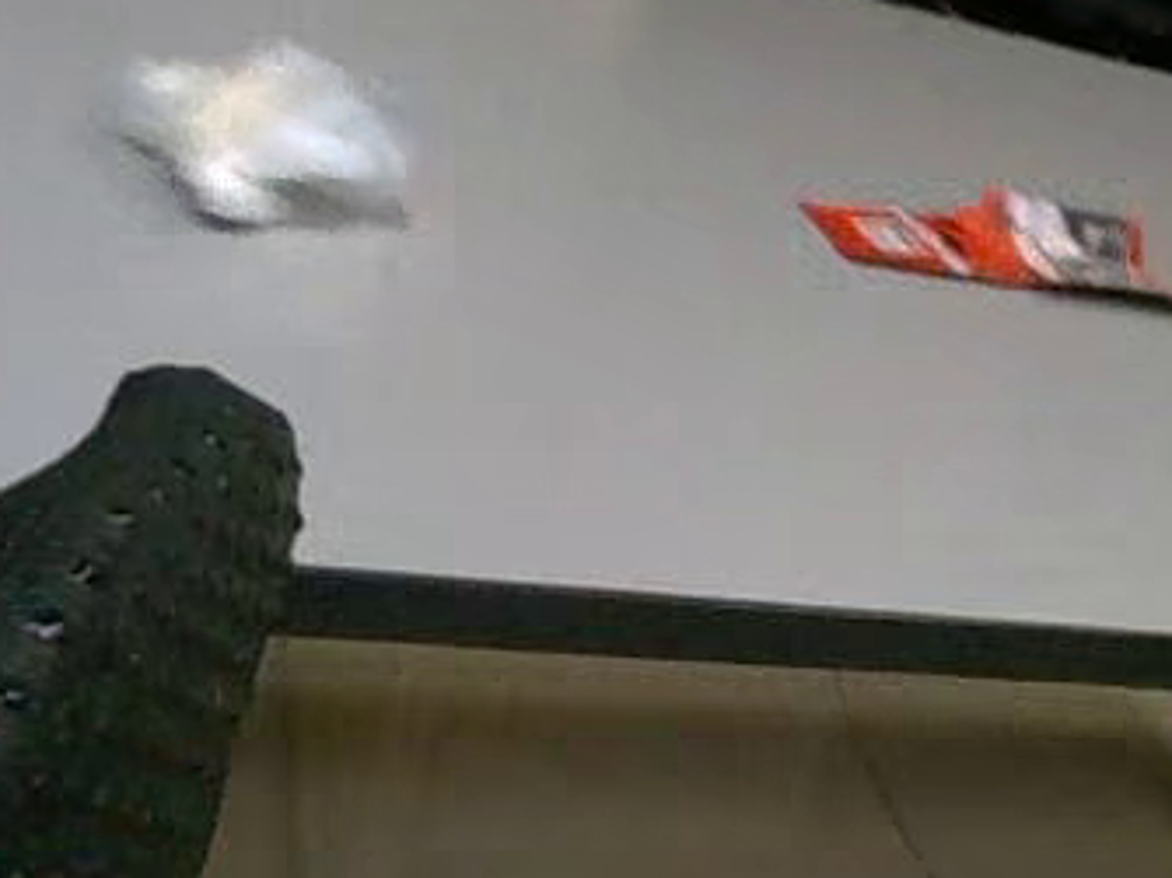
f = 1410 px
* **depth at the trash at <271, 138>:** 36 centimeters
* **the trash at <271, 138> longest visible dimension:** 7 centimeters
